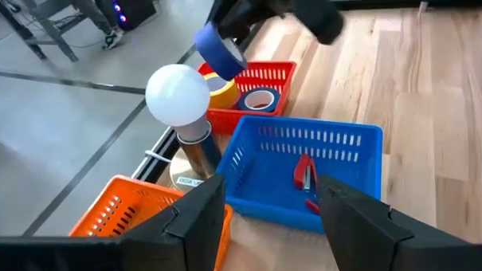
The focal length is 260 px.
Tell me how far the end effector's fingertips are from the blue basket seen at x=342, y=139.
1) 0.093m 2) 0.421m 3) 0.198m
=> 3)
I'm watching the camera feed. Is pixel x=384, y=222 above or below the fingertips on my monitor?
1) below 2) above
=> 1)
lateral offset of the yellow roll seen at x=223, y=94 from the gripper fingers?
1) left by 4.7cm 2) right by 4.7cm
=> 1)
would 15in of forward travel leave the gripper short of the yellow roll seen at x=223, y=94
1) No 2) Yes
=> 1)
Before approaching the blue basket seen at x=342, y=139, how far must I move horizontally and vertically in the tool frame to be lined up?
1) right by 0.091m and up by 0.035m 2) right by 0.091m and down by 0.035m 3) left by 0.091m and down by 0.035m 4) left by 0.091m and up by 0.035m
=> 2)
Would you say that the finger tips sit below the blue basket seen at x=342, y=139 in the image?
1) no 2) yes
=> 2)
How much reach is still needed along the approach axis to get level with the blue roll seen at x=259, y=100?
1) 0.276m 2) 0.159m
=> 1)
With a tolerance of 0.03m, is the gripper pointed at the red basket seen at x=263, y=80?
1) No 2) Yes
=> 2)
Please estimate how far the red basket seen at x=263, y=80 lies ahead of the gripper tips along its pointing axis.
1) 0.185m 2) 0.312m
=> 2)
